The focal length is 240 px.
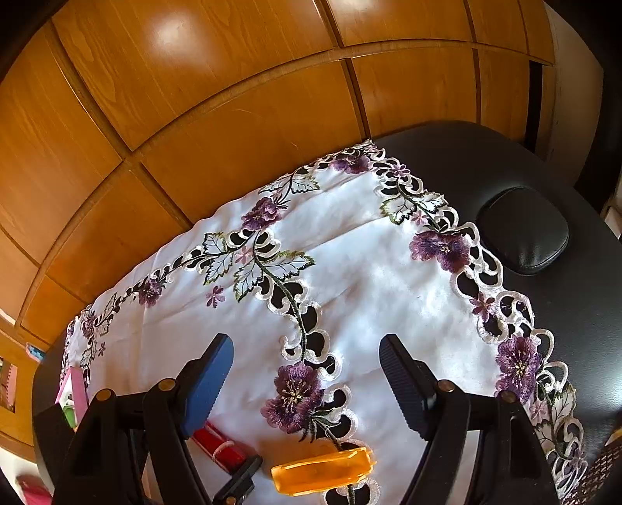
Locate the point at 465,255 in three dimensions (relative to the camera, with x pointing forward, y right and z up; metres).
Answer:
(0.195, 0.155, 0.016)

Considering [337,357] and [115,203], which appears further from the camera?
[115,203]

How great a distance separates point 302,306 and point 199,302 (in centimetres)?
13.5

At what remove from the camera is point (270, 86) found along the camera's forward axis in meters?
0.292

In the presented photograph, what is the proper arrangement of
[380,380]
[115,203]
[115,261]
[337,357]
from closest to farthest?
[380,380]
[337,357]
[115,203]
[115,261]

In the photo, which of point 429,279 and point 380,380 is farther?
point 429,279

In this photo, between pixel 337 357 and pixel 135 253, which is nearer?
pixel 337 357

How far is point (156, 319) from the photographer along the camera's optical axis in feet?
0.916

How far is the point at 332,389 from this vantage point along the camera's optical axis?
173 mm

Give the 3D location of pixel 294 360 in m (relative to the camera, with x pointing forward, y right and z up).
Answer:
(0.198, -0.010, -0.077)

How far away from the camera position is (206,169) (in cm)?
35.9

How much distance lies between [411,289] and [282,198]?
214 millimetres

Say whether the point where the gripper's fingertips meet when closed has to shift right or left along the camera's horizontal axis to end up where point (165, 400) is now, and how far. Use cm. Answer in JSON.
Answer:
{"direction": "left", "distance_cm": 4.9}

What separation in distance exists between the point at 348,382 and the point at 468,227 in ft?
0.637

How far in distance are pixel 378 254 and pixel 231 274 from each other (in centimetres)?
16.9

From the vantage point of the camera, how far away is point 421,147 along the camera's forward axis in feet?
1.006

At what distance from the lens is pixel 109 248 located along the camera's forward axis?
14.68 inches

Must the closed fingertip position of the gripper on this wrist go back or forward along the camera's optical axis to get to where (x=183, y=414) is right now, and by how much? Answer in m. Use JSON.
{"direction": "back", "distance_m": 0.068}

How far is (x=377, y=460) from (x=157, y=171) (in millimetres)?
475

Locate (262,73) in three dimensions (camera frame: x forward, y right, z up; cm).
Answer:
(27.1, -6.6, 30.5)

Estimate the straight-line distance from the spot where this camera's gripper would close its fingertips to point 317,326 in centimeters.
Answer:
8.2

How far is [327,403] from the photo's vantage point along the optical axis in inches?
6.60

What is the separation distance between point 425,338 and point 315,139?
1.221ft

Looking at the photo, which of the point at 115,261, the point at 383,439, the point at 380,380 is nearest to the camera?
the point at 383,439

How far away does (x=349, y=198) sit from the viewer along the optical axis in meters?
0.282

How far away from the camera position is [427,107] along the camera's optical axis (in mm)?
379

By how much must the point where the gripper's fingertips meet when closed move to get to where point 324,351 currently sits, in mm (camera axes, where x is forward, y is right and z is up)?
(65, 15, -31)
